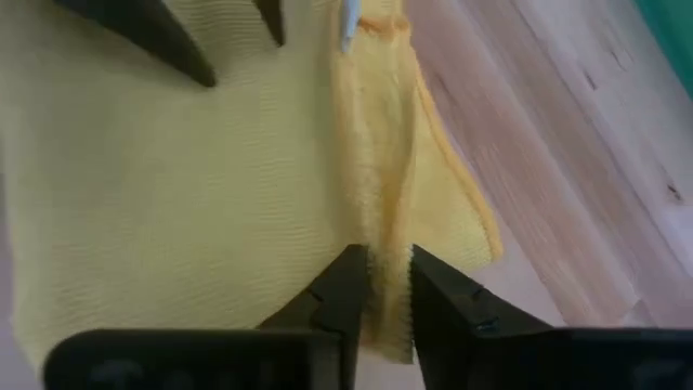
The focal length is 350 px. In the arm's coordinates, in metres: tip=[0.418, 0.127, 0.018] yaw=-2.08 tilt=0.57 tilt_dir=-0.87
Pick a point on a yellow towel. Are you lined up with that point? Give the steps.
Yellow towel: at (188, 206)
Spot straight below the gripper: (365, 256)
Gap right in the image ≈ -0.062 m
Gap up in the image ≈ 0.016 m
Image right, in the arm's axes = (cos(yaw), sin(yaw)) = (cos(-2.08), sin(-2.08)) = (-0.487, -0.873)
Image up, in the arm's axes = (-sin(yaw), cos(yaw)) = (0.873, -0.487)
Move = gap right · image right + gap up · image up = -0.062 · (-0.487, -0.873) + 0.016 · (0.873, -0.487) = (0.044, 0.046) m
Goal = tip + move = (0.418, 0.127) + (0.044, 0.046) = (0.462, 0.173) m
Distance to move = √(0.044² + 0.046²) = 0.064 m
Lined up (within 0.02 m)? 0.064 ≥ 0.02, so no
